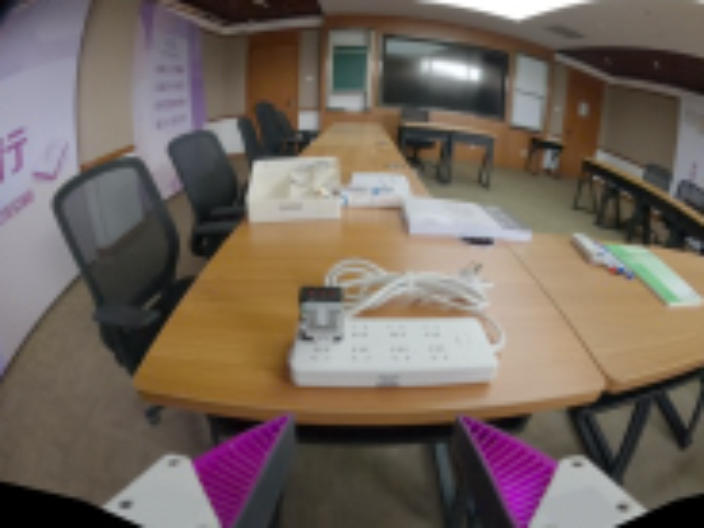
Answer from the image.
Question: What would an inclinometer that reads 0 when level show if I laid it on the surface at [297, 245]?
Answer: 0 degrees

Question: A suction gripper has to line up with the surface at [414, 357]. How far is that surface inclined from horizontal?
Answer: 1 degree

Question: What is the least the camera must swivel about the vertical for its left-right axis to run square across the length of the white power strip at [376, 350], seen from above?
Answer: 90 degrees

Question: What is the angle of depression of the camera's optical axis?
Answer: 28 degrees

